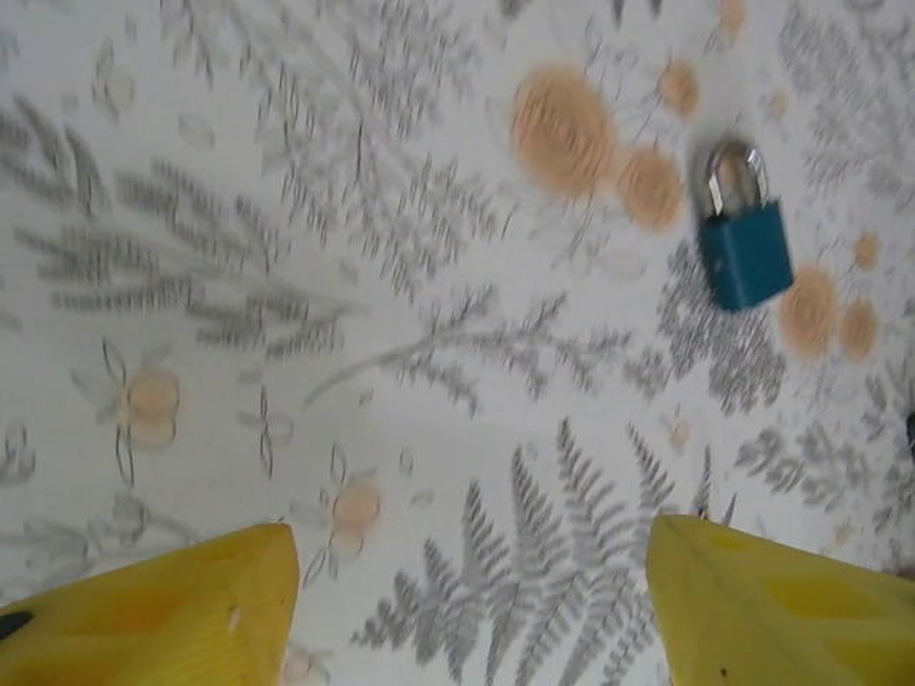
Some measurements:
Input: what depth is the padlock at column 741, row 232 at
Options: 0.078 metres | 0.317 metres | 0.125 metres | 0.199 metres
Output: 0.199 metres
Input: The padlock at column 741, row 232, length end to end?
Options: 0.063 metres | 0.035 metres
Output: 0.063 metres
